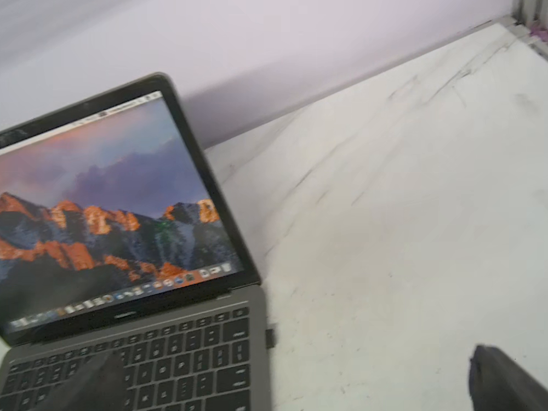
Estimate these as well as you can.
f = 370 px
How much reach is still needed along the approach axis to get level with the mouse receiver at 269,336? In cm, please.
Something like 16.6cm.
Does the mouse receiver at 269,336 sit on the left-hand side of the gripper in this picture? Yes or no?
yes
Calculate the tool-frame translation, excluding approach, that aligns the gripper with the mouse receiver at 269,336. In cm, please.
It's 2.2cm to the left and 18.9cm down in the gripper's frame.
